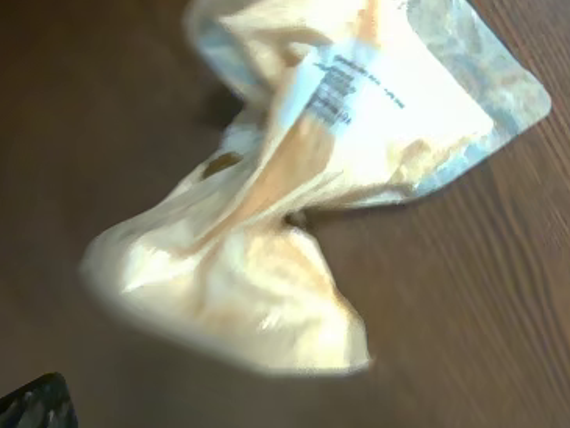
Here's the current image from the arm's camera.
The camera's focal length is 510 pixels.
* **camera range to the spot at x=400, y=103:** 17.8 centimetres.
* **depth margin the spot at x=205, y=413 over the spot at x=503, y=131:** 11.0 centimetres.
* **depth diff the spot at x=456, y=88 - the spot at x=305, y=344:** -4.7 centimetres.
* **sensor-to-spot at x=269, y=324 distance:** 22.3 centimetres.
